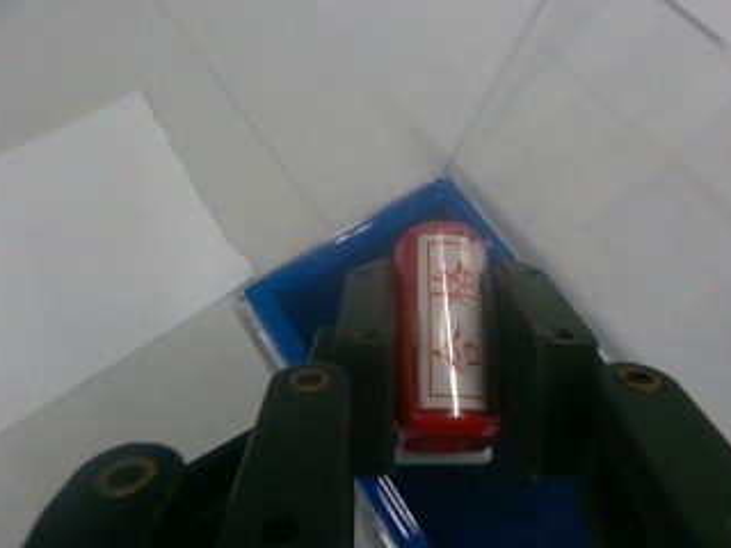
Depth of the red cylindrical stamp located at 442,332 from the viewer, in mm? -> It's roughly 86 millimeters from the lens.
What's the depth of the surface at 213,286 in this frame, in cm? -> It's roughly 18.3 centimeters from the lens.
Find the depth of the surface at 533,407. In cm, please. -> It's roughly 7.2 centimeters from the lens.
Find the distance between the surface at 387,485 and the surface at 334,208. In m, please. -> They're about 0.103 meters apart.
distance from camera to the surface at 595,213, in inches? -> It's about 7.5 inches away.
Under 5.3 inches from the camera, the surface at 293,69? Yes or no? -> No.
